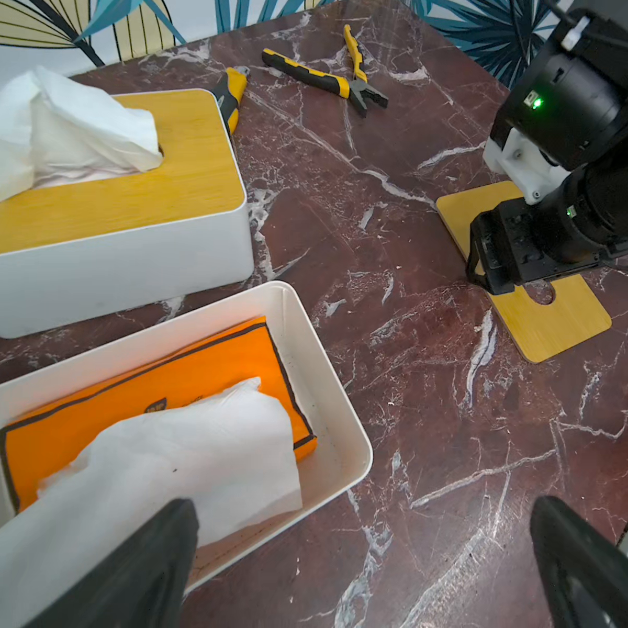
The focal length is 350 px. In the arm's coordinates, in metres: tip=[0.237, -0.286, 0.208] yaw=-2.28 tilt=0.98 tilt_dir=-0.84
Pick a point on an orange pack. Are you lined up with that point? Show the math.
Orange pack: at (41, 443)
Where the gripper would land if it went straight down: (311, 515)
Offset right in the image ≈ -0.152 m
Offset up in the image ≈ 0.031 m
Image right, in the arm's axes = (cos(yaw), sin(yaw)) = (cos(-2.28), sin(-2.28)) = (-0.651, -0.759)
Image up, in the arm's axes = (-sin(yaw), cos(yaw)) = (0.759, -0.651)
Move = offset right * image right + offset up * image up = -0.152 * (-0.651, -0.759) + 0.031 * (0.759, -0.651) = (0.122, 0.095) m
New position = tip + move = (0.237, -0.286) + (0.122, 0.095) = (0.359, -0.191) m
Length of the move = sqrt(0.122^2 + 0.095^2) = 0.155 m
Lined up (within 0.02 m)? 0.155 >= 0.02, so no
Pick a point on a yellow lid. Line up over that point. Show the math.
Yellow lid: at (34, 214)
Where the gripper would land if it went straight down: (311, 515)
Offset right in the image ≈ -0.193 m
Offset up in the image ≈ 0.157 m
Image right, in the arm's axes = (cos(yaw), sin(yaw)) = (cos(-2.28), sin(-2.28)) = (-0.651, -0.759)
Image up, in the arm's axes = (-sin(yaw), cos(yaw)) = (0.759, -0.651)
Move = offset right * image right + offset up * image up = -0.193 * (-0.651, -0.759) + 0.157 * (0.759, -0.651) = (0.245, 0.044) m
New position = tip + move = (0.237, -0.286) + (0.245, 0.044) = (0.482, -0.242) m
Length of the move = sqrt(0.245^2 + 0.044^2) = 0.249 m
Lined up before the move (within 0.02 m)? 0.249 >= 0.02, so no
